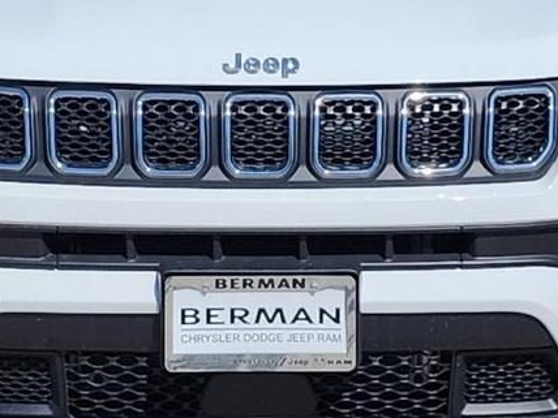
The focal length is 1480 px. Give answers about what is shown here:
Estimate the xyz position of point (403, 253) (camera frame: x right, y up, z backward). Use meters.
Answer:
(0.22, -0.08, -2.69)

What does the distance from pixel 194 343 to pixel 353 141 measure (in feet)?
1.52

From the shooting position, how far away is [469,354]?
2721mm

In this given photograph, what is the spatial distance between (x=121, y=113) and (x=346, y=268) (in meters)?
0.49

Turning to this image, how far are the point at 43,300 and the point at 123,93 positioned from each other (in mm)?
397

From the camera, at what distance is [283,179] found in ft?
8.76

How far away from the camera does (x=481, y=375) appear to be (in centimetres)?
277

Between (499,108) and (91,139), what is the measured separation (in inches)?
29.3

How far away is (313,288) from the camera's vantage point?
266cm

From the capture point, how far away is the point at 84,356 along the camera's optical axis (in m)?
2.71

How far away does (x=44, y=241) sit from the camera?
2.66 meters

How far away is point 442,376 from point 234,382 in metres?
0.39

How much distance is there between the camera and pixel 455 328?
2675 millimetres

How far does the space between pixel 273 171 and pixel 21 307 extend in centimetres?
51

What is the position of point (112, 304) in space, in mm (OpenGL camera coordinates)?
(-294, -168, -2636)

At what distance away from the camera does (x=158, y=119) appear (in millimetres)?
2678

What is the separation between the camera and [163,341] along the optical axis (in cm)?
266

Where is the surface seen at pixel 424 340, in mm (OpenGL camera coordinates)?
(260, -235, -2678)
